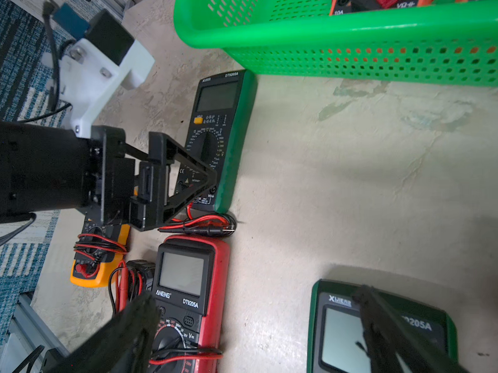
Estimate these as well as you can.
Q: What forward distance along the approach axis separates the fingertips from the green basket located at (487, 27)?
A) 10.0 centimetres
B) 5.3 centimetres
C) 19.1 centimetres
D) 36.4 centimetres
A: B
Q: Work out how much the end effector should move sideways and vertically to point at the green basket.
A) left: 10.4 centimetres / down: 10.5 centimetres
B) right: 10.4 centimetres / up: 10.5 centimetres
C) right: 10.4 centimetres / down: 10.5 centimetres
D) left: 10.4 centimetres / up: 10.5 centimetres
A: B
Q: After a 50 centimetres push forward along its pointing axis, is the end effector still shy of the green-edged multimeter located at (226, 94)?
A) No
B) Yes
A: A
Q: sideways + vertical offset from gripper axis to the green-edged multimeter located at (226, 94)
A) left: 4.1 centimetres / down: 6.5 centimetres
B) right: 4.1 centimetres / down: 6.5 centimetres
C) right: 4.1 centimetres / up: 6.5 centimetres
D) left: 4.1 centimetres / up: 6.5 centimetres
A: D
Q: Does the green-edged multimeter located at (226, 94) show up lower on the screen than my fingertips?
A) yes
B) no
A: B
